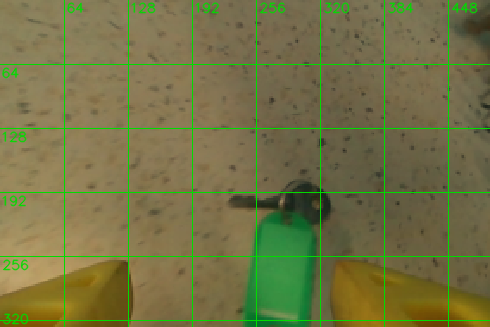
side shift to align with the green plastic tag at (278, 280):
17 mm to the right
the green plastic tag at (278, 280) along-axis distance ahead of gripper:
37 mm
